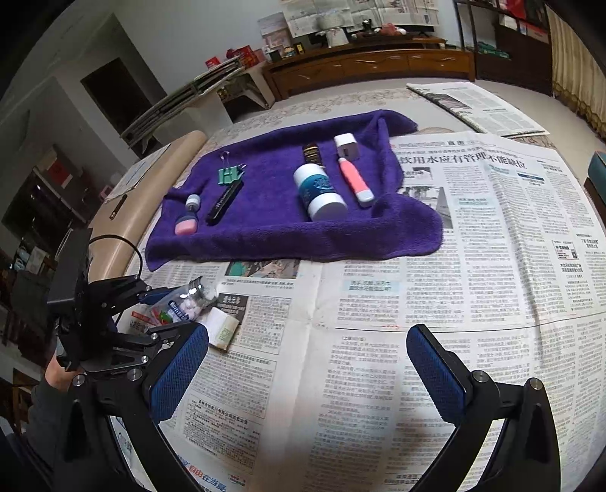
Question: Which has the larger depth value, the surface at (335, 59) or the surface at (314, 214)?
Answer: surface at (335, 59)

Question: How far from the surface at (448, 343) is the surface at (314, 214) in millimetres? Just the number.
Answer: 157

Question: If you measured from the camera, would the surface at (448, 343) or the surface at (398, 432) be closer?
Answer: surface at (398, 432)

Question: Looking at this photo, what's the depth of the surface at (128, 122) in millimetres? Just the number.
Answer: 2694

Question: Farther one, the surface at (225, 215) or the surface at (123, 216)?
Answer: surface at (123, 216)

